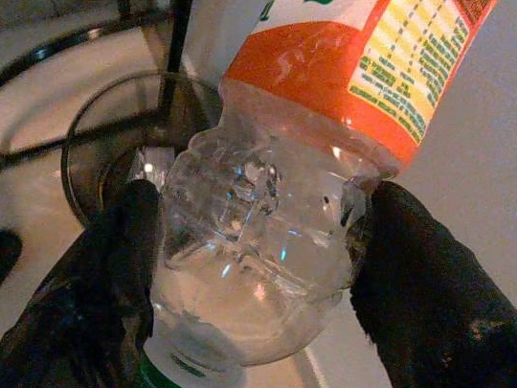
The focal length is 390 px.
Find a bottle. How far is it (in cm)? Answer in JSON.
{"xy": [333, 87], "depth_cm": 7.2}
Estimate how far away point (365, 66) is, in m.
0.072
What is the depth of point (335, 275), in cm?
8.4
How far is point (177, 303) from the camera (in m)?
0.096
